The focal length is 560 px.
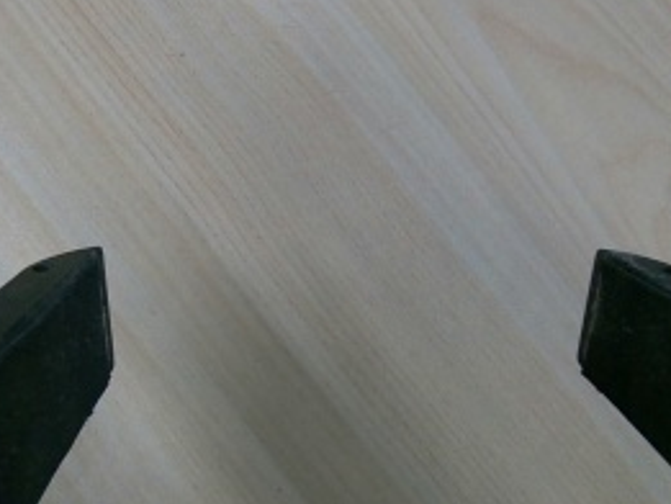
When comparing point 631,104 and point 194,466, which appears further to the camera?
point 631,104

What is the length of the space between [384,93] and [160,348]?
92 mm

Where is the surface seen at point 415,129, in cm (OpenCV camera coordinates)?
(2.2, -3.4, 15.7)

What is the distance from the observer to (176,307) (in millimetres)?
141

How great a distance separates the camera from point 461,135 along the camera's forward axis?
0.524 feet

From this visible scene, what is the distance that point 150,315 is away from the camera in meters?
0.140

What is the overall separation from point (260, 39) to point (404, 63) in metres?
0.041

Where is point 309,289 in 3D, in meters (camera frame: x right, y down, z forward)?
(-0.007, 0.010, 0.148)

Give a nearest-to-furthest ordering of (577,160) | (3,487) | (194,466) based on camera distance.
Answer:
1. (3,487)
2. (194,466)
3. (577,160)

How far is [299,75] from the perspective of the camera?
0.153m

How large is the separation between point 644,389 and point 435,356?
0.068 m

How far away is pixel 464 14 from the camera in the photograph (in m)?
0.164

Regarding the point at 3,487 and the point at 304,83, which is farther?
the point at 304,83

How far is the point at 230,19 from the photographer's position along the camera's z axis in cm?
15.1

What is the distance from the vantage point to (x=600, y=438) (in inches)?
6.22

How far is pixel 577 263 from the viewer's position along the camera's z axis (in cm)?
16.2

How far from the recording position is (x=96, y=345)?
0.088 meters

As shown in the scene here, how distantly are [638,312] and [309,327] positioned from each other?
0.080 metres

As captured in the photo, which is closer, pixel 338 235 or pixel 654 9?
pixel 338 235

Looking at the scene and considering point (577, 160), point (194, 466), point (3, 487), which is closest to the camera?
point (3, 487)

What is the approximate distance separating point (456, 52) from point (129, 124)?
0.308ft

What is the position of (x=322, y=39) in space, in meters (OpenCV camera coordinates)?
(-0.004, -0.060, 0.155)

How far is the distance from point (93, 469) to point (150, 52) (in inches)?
4.26
